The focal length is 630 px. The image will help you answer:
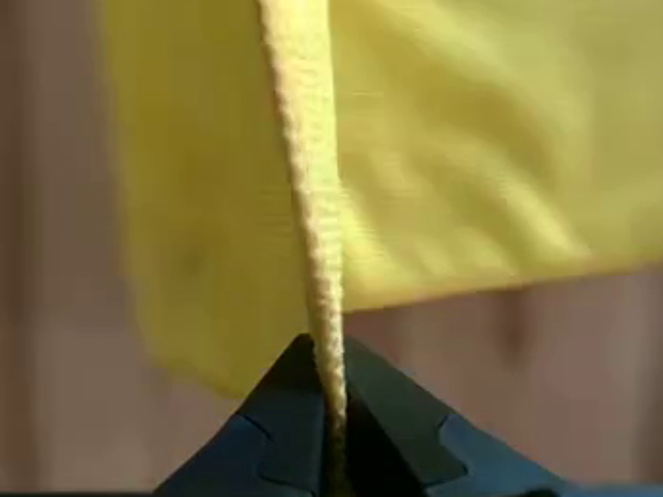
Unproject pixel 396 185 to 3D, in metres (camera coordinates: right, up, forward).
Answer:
(0.021, 0.021, 0.216)

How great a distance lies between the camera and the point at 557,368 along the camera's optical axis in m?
0.24

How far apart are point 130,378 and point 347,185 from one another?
0.10 meters

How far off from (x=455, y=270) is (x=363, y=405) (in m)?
0.15

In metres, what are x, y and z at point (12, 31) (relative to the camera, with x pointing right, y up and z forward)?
(-0.105, 0.072, 0.196)

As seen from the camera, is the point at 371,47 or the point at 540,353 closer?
the point at 371,47

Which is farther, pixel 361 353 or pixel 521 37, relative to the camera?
pixel 521 37

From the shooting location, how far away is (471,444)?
0.228 feet

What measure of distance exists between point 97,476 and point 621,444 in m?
0.20

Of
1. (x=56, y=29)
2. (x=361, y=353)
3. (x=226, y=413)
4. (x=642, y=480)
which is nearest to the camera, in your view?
(x=361, y=353)

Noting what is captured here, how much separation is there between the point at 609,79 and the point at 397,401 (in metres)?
0.18

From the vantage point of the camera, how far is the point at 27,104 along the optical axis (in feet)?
0.66

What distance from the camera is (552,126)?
8.67 inches

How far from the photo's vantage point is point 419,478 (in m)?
0.06

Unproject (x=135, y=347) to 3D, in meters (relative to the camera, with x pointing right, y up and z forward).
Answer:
(-0.069, -0.035, 0.214)

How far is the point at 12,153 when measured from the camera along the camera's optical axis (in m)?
0.20

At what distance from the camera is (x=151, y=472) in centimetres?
21.9

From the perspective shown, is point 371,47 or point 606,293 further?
point 606,293

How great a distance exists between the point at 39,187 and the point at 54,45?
0.156ft

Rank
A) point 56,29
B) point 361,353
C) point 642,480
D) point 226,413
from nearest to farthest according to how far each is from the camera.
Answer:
1. point 361,353
2. point 56,29
3. point 226,413
4. point 642,480

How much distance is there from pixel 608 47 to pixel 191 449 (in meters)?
0.20

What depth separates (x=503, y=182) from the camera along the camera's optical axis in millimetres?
220

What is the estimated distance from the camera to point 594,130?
224 millimetres
